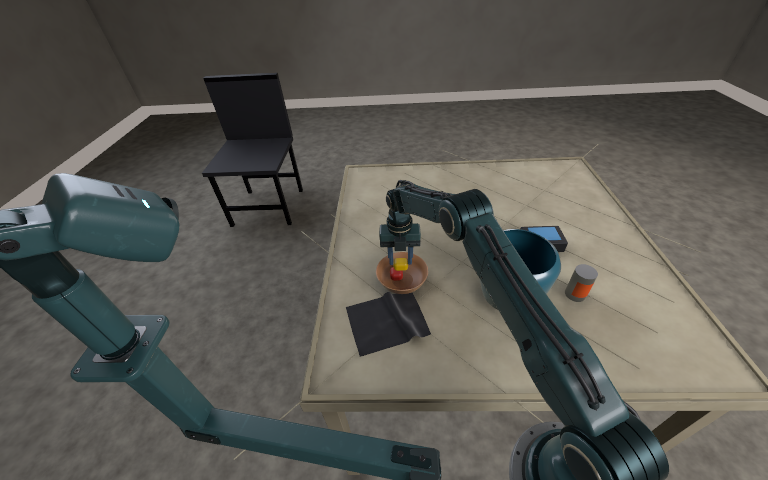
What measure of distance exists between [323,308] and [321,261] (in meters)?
1.188

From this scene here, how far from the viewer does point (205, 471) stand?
135.5cm

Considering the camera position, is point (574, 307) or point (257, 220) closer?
point (574, 307)

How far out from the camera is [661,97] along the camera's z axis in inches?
150.02

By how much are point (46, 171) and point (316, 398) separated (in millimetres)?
3965

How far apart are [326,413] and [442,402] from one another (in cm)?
32.7

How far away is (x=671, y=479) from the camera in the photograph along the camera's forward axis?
4.134 feet

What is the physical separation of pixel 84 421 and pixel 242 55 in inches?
152.79

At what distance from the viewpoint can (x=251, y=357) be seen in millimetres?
1711

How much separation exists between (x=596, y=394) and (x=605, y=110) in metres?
4.140

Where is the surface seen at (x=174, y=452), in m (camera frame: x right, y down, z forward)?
(-0.859, 0.871, 1.411)

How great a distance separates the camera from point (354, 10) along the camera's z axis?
3.700 m

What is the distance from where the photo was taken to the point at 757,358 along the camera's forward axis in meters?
1.578

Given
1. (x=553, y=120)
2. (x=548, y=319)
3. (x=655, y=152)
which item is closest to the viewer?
(x=548, y=319)

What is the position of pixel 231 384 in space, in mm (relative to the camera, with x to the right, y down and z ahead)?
(-715, 677, 1613)

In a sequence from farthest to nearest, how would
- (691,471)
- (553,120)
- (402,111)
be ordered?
(402,111)
(553,120)
(691,471)

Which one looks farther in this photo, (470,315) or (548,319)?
(470,315)

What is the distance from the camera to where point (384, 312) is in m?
0.999

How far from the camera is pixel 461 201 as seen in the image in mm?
545

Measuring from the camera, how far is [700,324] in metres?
0.920

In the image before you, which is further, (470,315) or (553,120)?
(553,120)

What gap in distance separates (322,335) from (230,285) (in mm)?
1349

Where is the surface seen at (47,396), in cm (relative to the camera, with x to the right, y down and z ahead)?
(-157.9, 73.4, 161.5)
